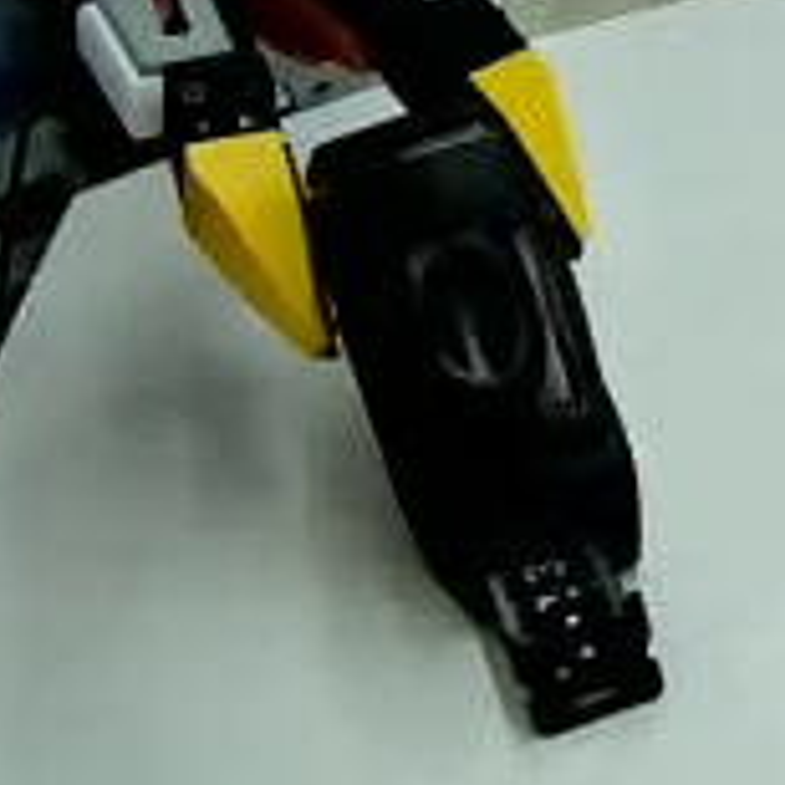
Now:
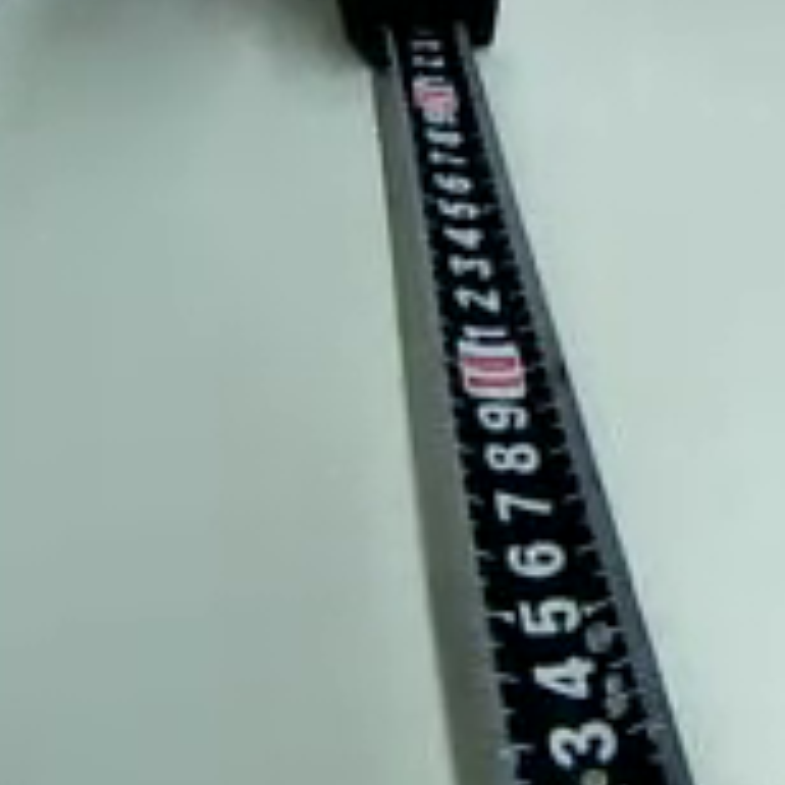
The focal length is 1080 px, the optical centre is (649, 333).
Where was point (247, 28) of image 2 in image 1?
[282, 550]
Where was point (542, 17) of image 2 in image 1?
[686, 504]
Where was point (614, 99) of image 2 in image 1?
out of view
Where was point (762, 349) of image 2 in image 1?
out of view
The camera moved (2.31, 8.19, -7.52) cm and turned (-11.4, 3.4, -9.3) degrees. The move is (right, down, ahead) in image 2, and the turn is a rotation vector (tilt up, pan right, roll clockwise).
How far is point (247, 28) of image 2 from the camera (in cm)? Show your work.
Match in image 1: (282, 550)
Lens distortion: too large to triangulate
Estimated depth ≈ 30.6 cm
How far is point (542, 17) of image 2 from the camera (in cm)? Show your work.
Match in image 1: (686, 504)
Lens distortion: too large to triangulate
Estimated depth ≈ 30.1 cm
